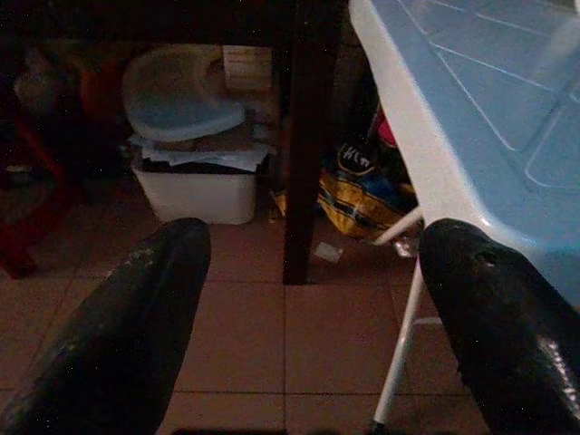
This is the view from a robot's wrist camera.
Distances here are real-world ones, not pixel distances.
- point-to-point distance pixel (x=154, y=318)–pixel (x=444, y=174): 16.2 cm.
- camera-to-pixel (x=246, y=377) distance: 78.0 cm.
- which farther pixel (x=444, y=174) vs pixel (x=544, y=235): Pixel (x=444, y=174).
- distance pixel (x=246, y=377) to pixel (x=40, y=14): 70.7 cm.
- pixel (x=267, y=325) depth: 85.2 cm.
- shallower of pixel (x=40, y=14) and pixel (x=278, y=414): Pixel (x=40, y=14).
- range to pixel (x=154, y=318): 6.6 cm.
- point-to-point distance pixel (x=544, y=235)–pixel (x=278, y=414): 72.2 cm.
